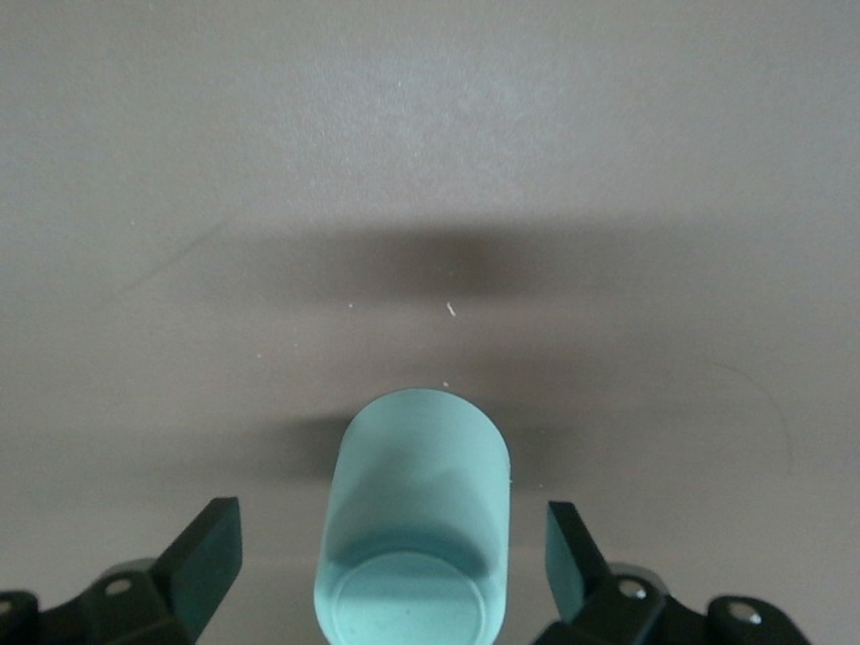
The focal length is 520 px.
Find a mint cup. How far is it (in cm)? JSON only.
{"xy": [413, 556], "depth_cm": 14.0}
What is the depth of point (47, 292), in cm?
21.3
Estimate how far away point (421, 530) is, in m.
0.145
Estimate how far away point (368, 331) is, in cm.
21.3
